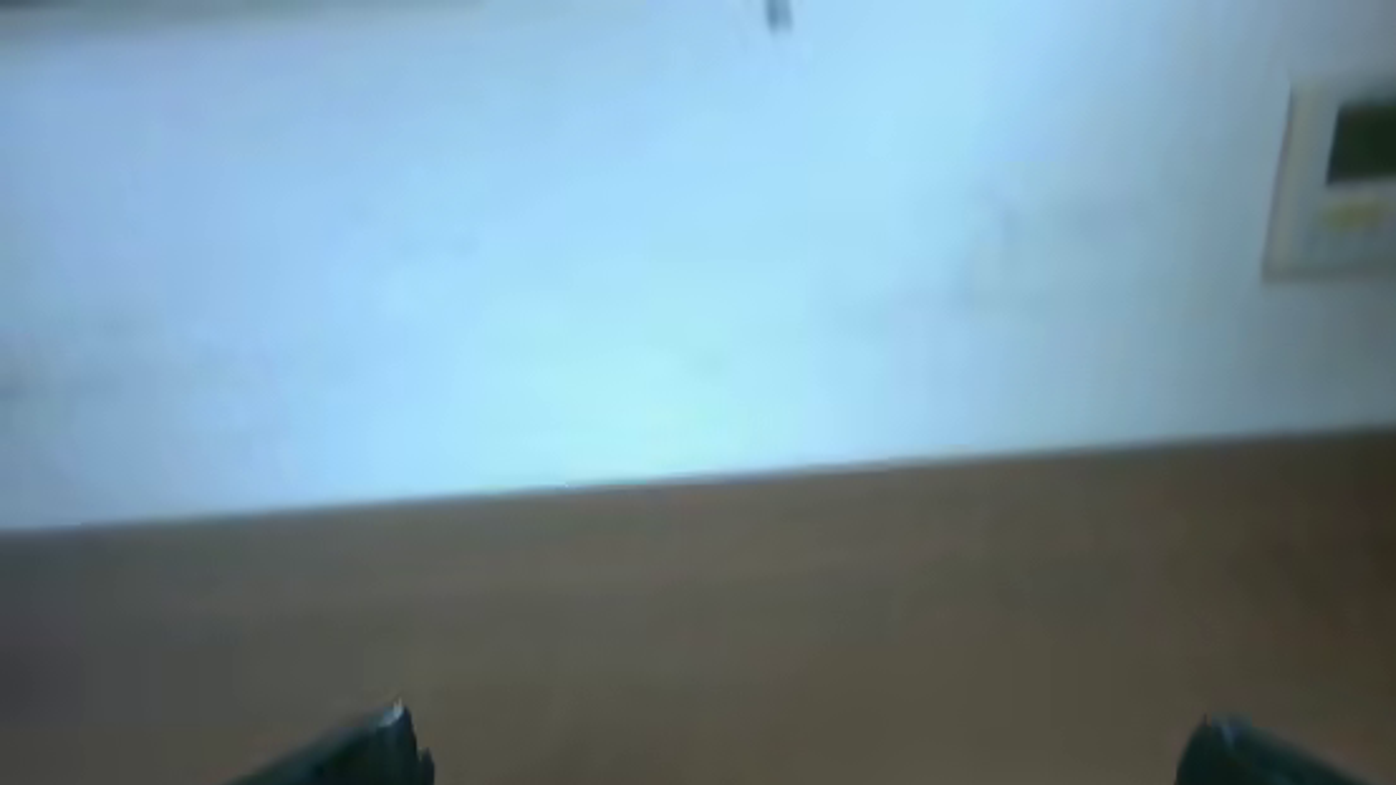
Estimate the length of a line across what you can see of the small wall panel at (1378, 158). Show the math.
Actual size ~ 13.7 cm
Edge pixels: (1371, 75), (1387, 266)
Size in the image = sqrt((1387 - 1371)**2 + (266 - 75)**2) = 192 px
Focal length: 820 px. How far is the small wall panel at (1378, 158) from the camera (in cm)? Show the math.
Distance = focal length * actual size / size in the image = 820 * 13.7 / 192 = 58.5 cm
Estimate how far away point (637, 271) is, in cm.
61.0
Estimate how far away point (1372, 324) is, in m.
0.623
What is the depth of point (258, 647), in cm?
52.0
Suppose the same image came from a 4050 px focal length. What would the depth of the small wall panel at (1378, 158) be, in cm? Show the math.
Distance = focal length * actual size / size in the image = 4050 * 13.7 / 192 = 289.0 cm
